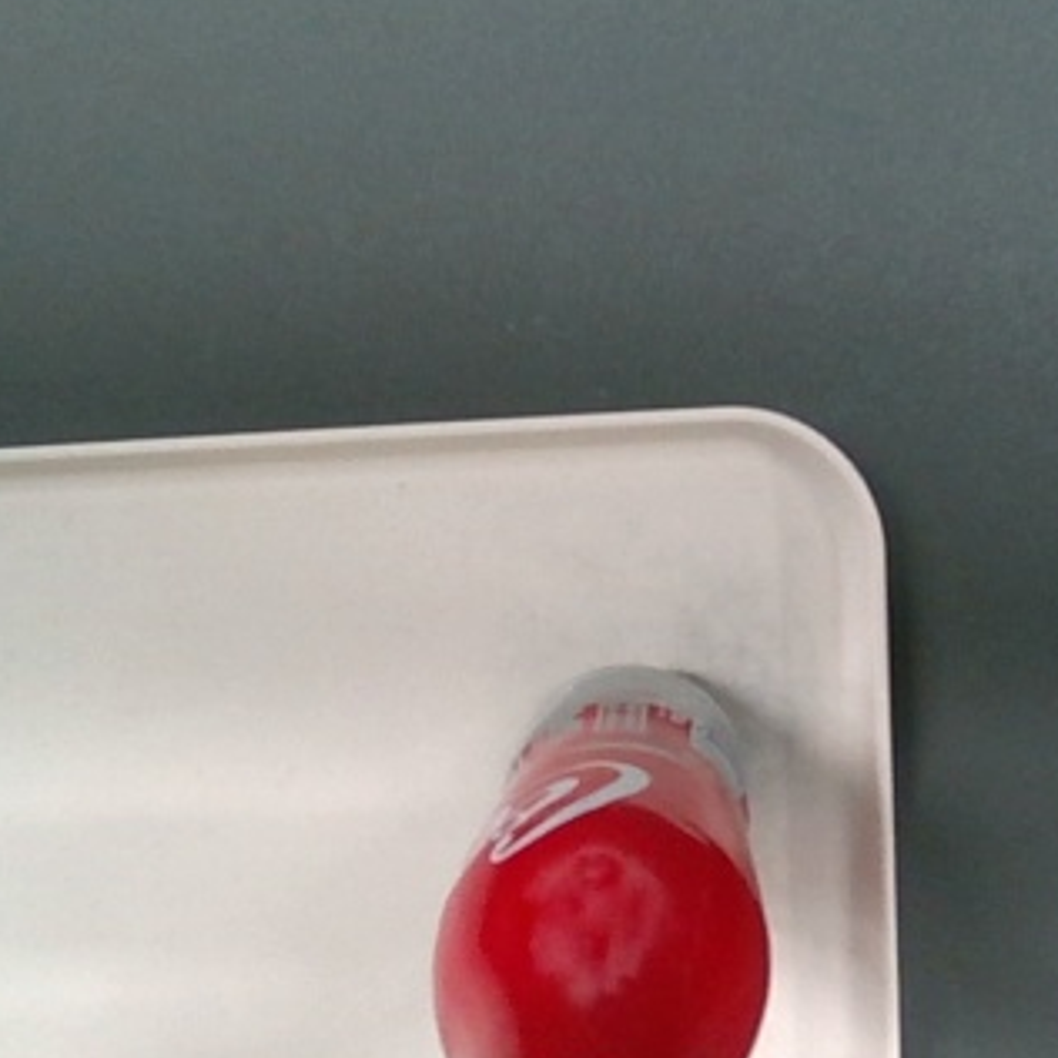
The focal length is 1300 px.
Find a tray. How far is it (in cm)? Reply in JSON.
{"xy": [61, 821], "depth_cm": 31.2}
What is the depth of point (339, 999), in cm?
31.0
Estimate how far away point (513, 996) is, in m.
0.164
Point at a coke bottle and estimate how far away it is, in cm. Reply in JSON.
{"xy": [597, 955], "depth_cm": 16.6}
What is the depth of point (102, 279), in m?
0.307
